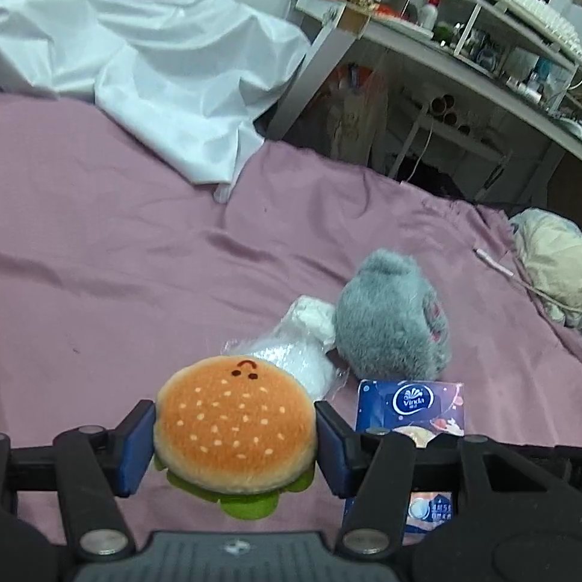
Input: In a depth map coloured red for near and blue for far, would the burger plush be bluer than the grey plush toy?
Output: No.
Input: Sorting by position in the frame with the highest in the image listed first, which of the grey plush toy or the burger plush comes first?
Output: The grey plush toy.
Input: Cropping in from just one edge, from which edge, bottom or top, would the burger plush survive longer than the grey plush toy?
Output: Top.
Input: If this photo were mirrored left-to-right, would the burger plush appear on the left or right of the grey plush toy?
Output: Right.
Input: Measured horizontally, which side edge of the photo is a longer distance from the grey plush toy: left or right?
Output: Left.
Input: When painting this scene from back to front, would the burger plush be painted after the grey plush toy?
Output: Yes.
